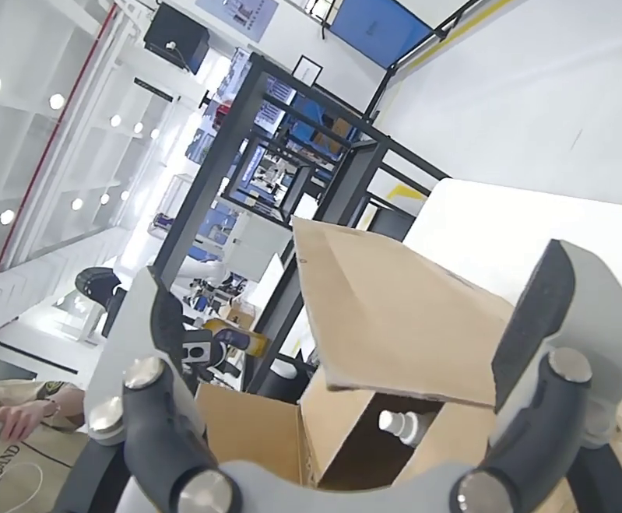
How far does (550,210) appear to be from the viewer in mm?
423

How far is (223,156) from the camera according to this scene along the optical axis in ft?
3.102

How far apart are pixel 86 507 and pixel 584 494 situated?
0.093m

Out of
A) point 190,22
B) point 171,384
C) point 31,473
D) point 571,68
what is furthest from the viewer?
point 190,22

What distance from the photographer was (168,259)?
3.003 ft

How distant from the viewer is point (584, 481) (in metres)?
0.070

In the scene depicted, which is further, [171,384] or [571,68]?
[571,68]

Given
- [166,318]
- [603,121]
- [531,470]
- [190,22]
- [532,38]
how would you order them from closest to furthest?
[531,470], [166,318], [603,121], [532,38], [190,22]

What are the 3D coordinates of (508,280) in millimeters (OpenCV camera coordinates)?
(245, 36, 449)

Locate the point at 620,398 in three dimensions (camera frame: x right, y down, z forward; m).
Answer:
(0.063, 0.030, 0.070)

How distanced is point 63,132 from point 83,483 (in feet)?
20.574

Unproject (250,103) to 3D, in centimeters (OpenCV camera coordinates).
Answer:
(-15.3, -36.2, 90.7)

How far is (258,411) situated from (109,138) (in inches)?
241.10

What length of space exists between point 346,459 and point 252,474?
12.70 inches

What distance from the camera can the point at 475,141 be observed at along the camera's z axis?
196.4cm

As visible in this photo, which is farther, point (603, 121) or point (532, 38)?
point (532, 38)

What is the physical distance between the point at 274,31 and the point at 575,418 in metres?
4.674

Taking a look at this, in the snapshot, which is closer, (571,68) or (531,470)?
(531,470)

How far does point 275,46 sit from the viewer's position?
158.82 inches

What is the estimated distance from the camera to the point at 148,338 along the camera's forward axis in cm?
9.5

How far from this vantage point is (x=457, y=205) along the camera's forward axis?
2.108ft

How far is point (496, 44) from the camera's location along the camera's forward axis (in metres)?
2.247

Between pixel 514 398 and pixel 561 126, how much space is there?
171.3 centimetres
